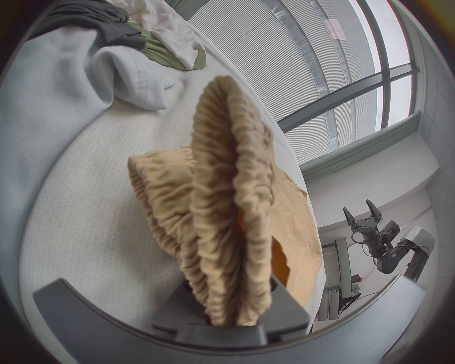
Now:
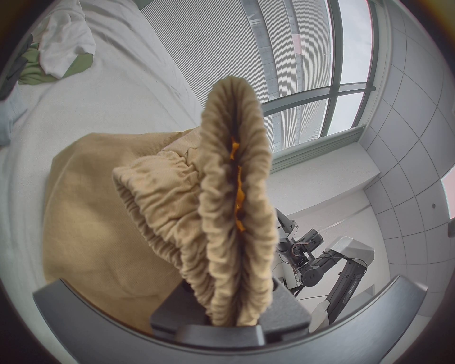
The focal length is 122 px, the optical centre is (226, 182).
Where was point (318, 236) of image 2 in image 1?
[396, 226]
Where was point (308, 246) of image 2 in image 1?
[388, 236]
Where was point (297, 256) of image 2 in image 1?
[380, 246]
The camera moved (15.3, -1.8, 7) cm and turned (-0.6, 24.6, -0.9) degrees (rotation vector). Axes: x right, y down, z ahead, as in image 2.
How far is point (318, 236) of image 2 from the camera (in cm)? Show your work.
Match in image 1: (396, 226)
Lens distortion: too large to triangulate
Depth by eye ~ 30.2 cm
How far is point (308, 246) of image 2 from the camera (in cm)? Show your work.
Match in image 1: (388, 236)
Lens distortion: too large to triangulate
Depth by eye ~ 30.6 cm
